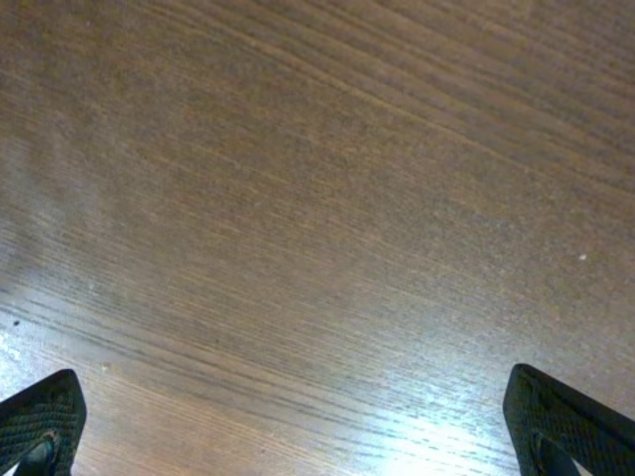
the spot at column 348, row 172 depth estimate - 190 mm
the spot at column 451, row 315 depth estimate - 206 mm
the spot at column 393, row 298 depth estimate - 205 mm
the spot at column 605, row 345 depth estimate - 206 mm
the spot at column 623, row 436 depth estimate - 68 mm
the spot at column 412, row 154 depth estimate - 187 mm
